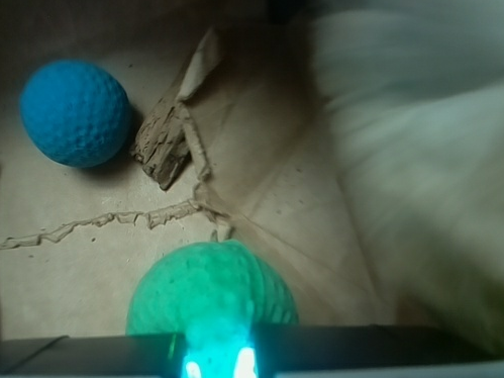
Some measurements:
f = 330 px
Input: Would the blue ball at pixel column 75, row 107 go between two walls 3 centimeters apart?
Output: no
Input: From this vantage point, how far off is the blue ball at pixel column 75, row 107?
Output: About 11.4 centimeters.
